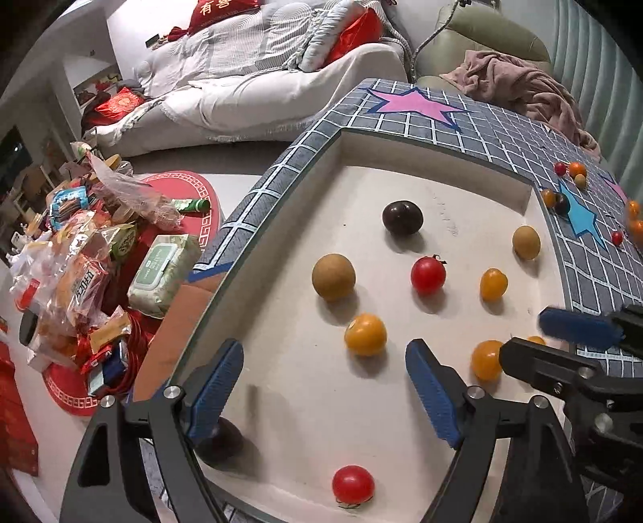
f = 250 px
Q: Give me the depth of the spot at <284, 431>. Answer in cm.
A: around 11.1 centimeters
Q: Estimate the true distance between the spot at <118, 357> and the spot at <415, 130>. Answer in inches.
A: around 21.6 inches
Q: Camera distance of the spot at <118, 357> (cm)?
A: around 26.7 centimeters
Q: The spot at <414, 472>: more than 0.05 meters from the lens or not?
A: yes
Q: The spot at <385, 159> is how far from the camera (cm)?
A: around 22.2 centimeters
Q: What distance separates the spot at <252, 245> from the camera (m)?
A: around 0.142 meters
